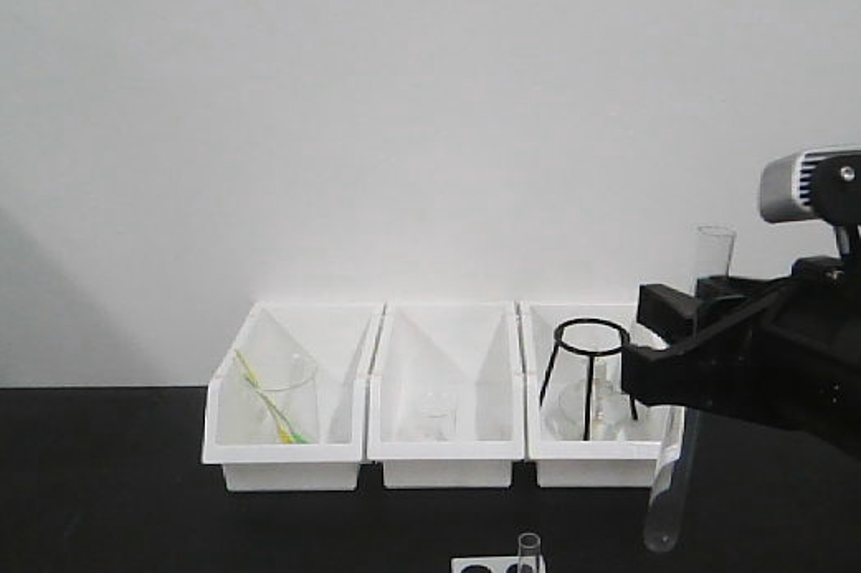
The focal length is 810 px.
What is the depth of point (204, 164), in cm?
91.0
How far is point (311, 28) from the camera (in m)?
0.851
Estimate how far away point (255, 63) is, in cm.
86.6
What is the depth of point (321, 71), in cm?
87.0
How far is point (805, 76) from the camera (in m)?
0.883
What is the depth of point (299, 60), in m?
0.864
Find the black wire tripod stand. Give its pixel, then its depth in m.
(561, 344), 0.980 m
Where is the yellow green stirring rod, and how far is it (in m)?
(286, 428), 0.903 m
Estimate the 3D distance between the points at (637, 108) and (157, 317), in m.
0.618
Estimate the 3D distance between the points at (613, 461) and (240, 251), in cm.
48.7
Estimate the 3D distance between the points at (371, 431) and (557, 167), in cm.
35.9
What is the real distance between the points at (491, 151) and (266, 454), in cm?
40.4
